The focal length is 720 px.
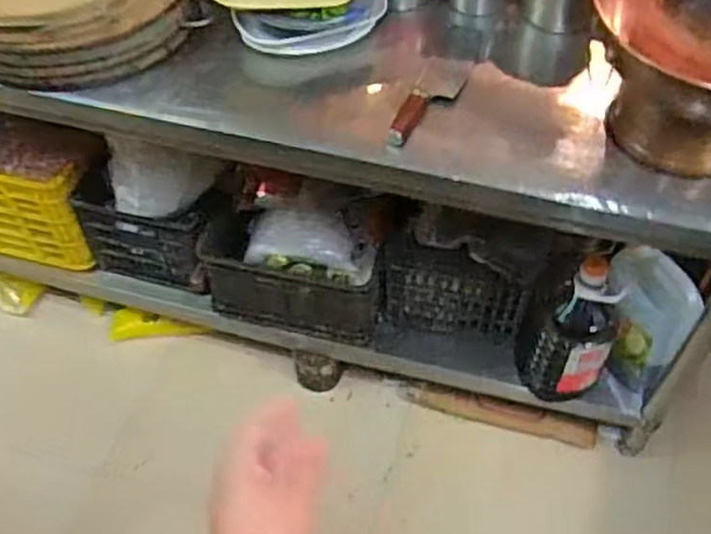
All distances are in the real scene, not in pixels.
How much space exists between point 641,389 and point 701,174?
0.502m

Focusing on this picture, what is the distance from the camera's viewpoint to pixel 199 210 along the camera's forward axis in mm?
1470

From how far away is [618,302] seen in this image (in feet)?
4.016

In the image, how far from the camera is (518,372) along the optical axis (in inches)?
57.21

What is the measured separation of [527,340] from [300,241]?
20.10 inches

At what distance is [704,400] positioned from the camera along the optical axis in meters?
1.514

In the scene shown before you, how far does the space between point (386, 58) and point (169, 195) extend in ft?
1.606

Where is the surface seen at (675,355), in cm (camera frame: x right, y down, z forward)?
(57.0, 15.8, 125.3)

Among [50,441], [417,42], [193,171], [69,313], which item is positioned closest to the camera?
[417,42]

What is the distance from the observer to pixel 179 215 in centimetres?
145.4

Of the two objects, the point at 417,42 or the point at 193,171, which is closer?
the point at 417,42

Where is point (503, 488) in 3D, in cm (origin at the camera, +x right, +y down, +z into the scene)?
(30.8, 46.1, 144.8)

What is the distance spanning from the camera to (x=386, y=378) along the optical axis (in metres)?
1.577

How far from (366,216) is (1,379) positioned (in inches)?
39.57

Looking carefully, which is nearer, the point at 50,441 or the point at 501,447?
the point at 501,447

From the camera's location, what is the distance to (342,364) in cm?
158.1

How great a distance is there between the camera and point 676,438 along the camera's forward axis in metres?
1.500

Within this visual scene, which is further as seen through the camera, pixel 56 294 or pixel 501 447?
pixel 56 294

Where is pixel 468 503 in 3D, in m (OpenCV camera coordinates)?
(0.238, 0.499, 1.464)

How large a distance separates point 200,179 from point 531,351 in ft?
2.415

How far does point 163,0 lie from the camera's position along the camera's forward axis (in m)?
1.119

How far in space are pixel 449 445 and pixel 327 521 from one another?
0.308 metres

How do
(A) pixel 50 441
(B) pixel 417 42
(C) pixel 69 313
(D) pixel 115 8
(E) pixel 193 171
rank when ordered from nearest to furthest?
(D) pixel 115 8
(B) pixel 417 42
(E) pixel 193 171
(A) pixel 50 441
(C) pixel 69 313
